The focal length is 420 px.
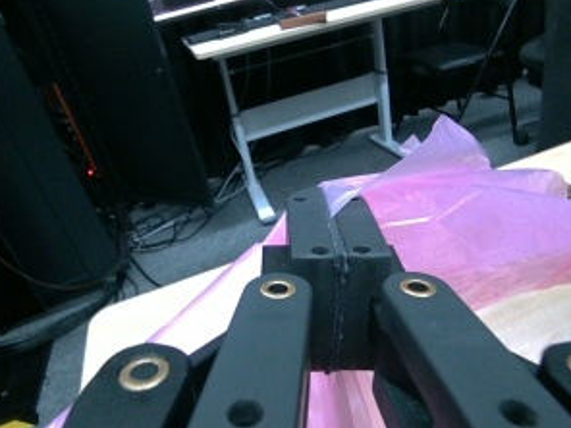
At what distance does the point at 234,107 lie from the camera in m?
1.899

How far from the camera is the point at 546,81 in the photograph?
141.0 centimetres

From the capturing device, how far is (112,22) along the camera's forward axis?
1470mm

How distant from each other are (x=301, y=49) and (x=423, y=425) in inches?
85.21

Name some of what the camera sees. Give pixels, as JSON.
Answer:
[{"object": "pink bag", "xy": [498, 226]}]

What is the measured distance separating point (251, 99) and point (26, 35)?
0.969m

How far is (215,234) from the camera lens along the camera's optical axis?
6.067 feet

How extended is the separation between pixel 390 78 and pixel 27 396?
207.1 cm

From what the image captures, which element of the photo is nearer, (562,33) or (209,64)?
(562,33)

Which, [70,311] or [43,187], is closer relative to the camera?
[43,187]

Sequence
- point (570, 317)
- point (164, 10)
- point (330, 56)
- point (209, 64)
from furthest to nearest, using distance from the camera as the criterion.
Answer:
1. point (330, 56)
2. point (209, 64)
3. point (164, 10)
4. point (570, 317)

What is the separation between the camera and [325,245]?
0.287 ft

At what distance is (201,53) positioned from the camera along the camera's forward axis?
1.430 m

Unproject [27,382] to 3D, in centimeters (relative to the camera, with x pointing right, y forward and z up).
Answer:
(-75.4, 121.8, -49.5)

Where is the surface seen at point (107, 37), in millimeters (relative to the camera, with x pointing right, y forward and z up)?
(-643, 1513, 637)

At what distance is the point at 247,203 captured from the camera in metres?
2.030

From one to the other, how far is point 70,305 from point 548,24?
187.2cm

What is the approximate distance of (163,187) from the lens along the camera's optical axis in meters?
1.876
